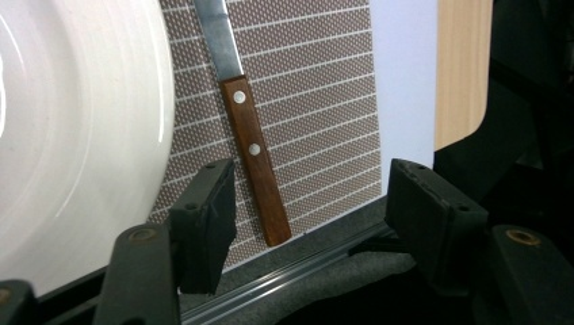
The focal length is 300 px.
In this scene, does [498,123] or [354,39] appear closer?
[354,39]

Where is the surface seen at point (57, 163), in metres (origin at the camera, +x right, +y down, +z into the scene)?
(-0.084, 0.000, 0.107)

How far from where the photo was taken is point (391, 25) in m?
0.18

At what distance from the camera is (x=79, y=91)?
0.10 metres

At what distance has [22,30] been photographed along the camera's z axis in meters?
0.10

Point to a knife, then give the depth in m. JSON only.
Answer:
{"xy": [253, 144], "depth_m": 0.151}

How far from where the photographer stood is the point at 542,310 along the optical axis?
0.05 meters

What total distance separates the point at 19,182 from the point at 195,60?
85mm

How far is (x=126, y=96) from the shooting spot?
0.337 ft

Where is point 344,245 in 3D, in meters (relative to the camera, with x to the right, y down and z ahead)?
(0.216, 0.312, 1.096)

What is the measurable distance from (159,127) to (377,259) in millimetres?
1175

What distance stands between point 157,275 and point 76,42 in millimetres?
87

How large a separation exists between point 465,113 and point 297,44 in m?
0.20

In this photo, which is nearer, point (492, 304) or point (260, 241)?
point (492, 304)

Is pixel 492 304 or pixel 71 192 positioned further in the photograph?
pixel 71 192

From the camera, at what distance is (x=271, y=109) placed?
16.1 cm

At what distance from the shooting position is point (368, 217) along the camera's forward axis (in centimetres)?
111.4

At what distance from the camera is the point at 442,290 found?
0.08 meters
